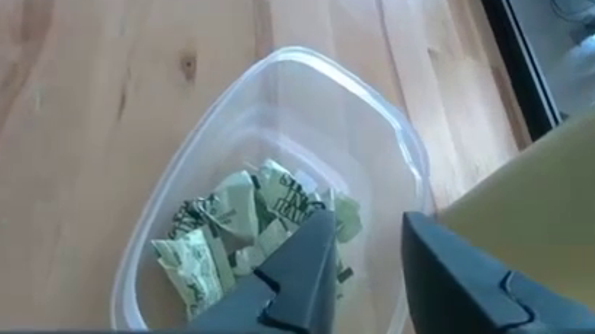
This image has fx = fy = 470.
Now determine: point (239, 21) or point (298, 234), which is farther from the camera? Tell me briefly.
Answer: It's point (239, 21).
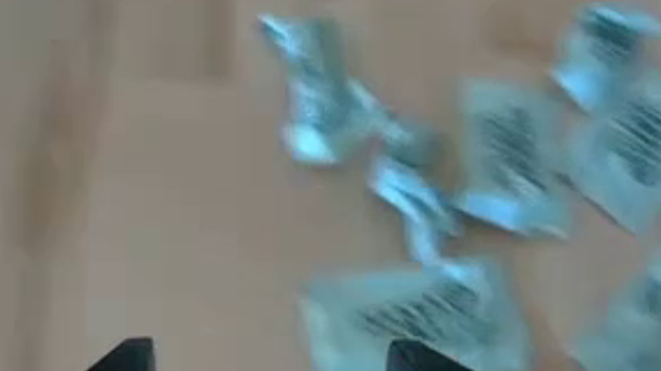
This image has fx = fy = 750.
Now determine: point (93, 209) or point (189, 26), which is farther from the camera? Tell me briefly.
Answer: It's point (189, 26).
